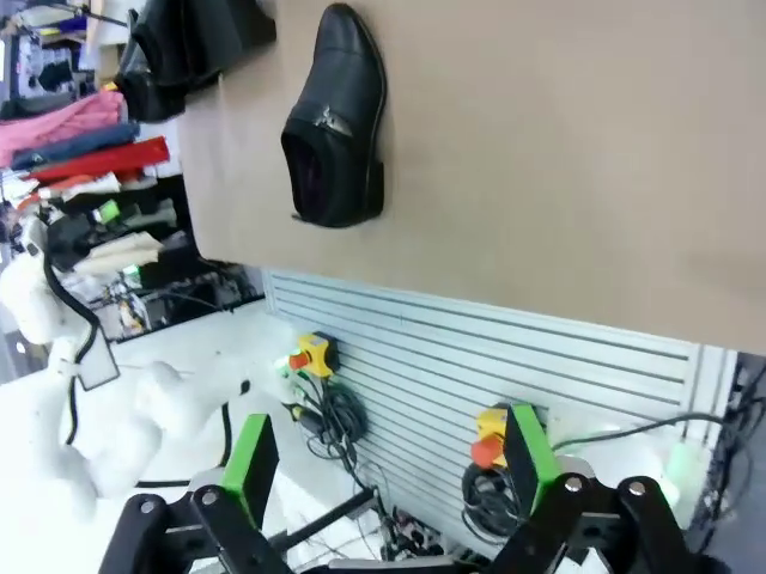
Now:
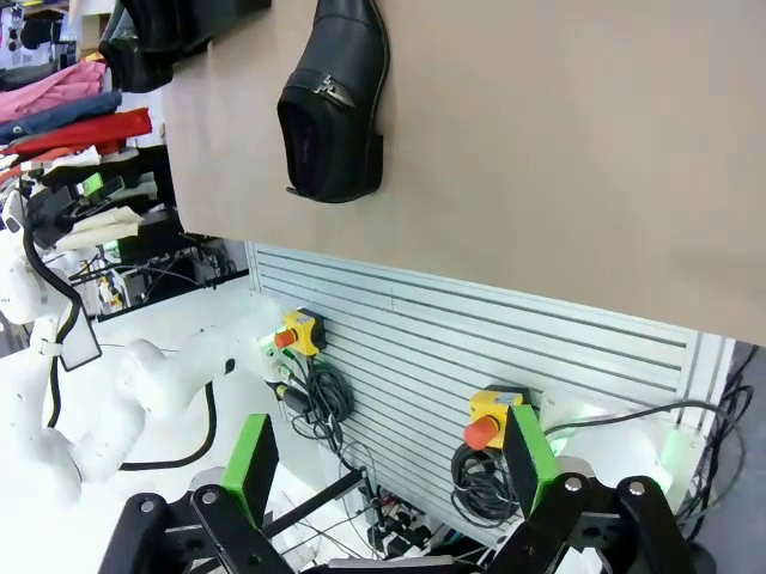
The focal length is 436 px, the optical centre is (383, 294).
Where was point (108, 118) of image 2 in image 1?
[126, 147]
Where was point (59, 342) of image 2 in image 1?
[77, 362]
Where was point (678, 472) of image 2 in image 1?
[685, 486]
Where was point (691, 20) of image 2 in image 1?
[668, 34]
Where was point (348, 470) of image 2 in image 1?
[362, 489]
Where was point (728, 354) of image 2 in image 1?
[730, 366]
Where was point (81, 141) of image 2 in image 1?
[101, 169]
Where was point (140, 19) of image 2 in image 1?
[152, 54]
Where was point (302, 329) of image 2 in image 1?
[315, 351]
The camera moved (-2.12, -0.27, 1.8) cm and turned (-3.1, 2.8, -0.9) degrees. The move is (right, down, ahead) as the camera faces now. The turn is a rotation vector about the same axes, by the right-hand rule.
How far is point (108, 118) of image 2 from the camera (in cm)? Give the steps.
In image 1: (126, 147)
Lens distortion: too large to triangulate
Depth ≈ 154.8 cm
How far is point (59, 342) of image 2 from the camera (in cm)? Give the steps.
In image 1: (77, 362)
Lens distortion: too large to triangulate
Depth ≈ 70.9 cm
